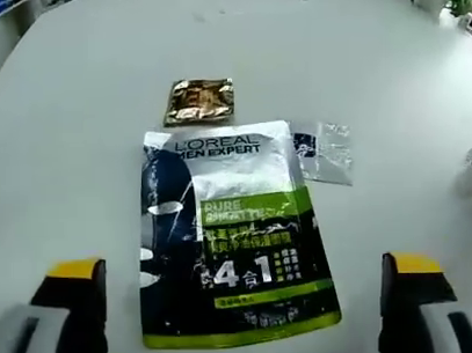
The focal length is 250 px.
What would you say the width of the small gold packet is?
Approximately 6.2 centimetres
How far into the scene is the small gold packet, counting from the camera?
Approximately 22.8 centimetres
